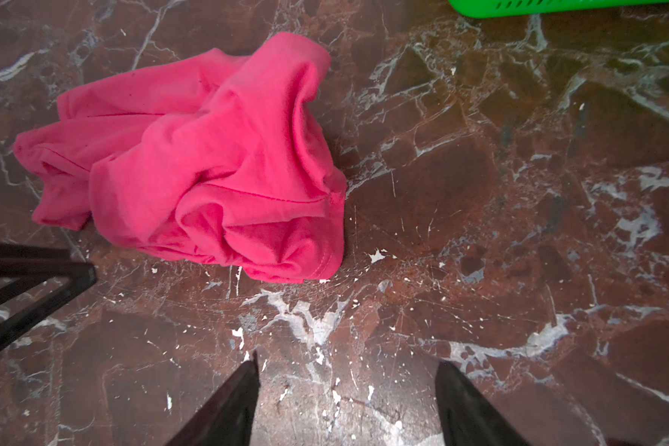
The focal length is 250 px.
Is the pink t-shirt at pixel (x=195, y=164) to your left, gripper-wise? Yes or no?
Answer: yes
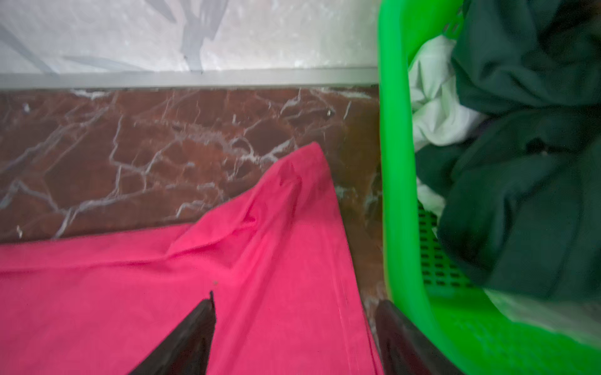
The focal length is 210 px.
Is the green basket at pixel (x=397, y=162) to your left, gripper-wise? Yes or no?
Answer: no
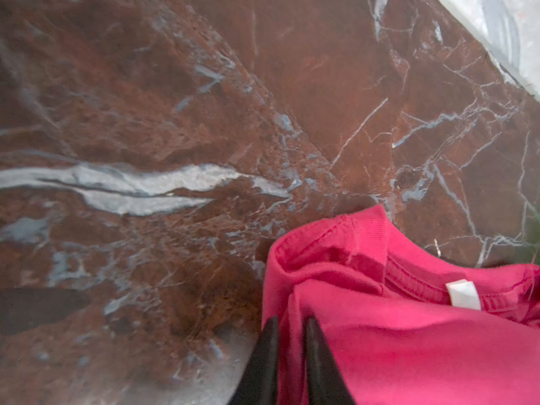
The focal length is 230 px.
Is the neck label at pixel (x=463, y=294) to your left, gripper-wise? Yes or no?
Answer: no
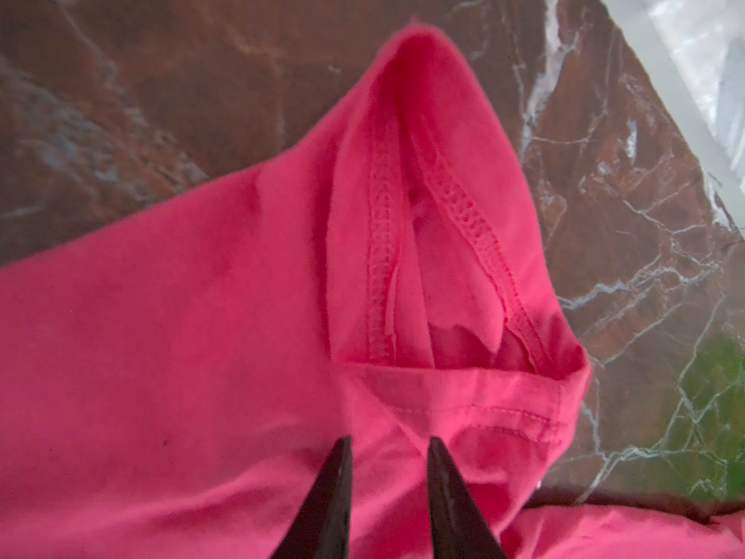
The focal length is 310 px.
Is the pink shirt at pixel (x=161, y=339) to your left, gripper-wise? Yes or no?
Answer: yes
